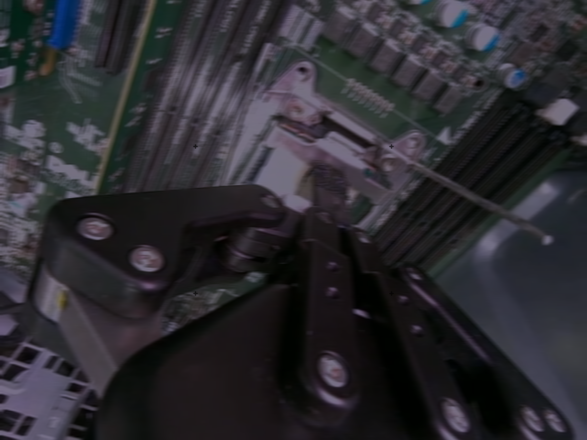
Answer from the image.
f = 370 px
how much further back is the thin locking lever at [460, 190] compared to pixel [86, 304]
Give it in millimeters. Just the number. 58
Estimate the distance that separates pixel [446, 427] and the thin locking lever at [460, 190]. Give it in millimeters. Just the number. 85
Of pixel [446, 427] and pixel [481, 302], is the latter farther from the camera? Yep.
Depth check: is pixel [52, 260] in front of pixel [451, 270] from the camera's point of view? Yep.
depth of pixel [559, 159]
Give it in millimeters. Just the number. 157
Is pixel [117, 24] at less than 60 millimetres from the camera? Nope.
